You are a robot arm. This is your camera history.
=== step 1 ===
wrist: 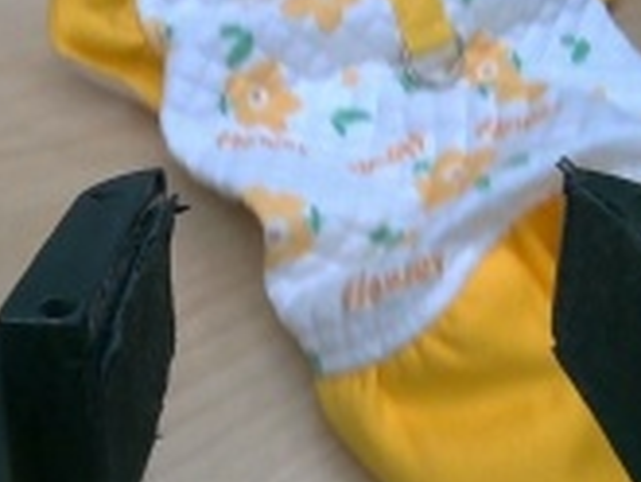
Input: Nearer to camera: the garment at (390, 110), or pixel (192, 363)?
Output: Pixel (192, 363).
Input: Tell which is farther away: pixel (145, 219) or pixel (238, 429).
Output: Pixel (238, 429).
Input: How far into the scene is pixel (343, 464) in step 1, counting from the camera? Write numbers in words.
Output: Twenty-three centimetres.
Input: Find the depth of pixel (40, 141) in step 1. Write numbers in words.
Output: Thirty centimetres.
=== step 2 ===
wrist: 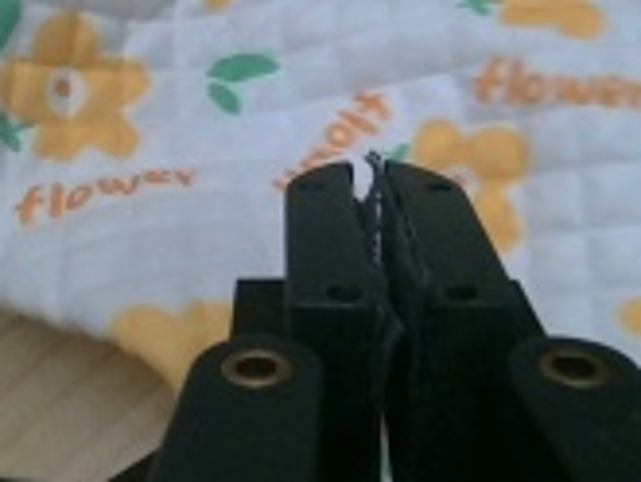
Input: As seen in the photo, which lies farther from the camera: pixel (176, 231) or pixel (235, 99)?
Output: Pixel (235, 99).
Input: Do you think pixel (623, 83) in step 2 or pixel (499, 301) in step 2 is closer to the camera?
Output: Pixel (499, 301) in step 2.
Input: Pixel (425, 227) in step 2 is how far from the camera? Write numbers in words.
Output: Nine centimetres.
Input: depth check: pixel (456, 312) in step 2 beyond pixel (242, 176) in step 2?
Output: No.
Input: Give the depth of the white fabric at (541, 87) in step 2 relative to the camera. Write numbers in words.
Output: Sixteen centimetres.
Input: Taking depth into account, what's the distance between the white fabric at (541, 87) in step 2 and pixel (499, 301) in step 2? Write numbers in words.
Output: Ten centimetres.
